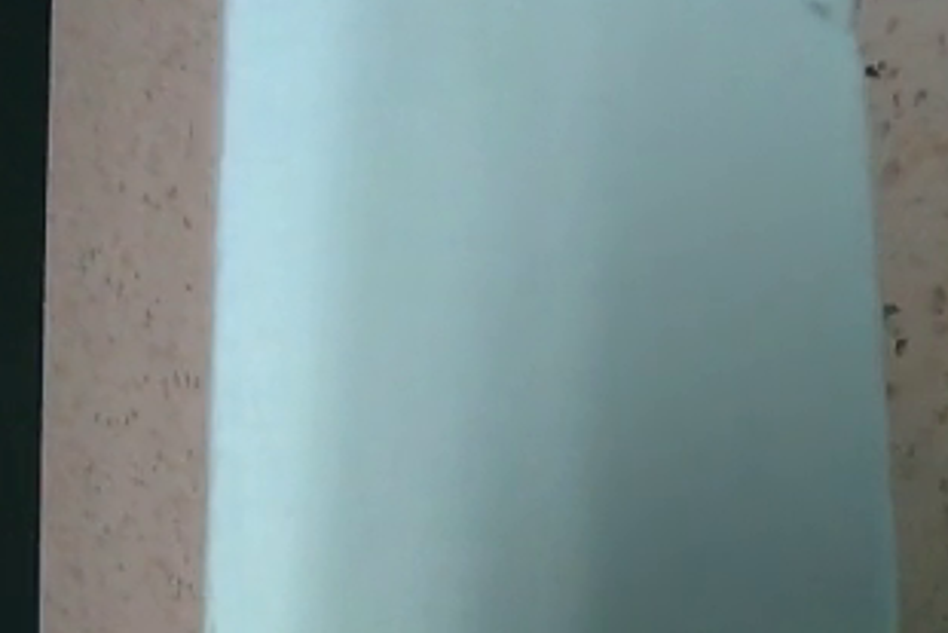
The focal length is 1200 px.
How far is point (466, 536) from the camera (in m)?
0.064
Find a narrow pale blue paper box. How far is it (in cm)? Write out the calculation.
Location: (536, 435)
Endpoints: (212, 400), (885, 400)
Size in the image = 885 - 212 = 673 px
Actual size ≈ 3.8 cm
Distance from the camera = focal length × actual size / size in the image = 1200 × 3.8 / 673 = 6.8 cm
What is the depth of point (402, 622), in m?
0.063
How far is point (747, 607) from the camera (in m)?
0.065
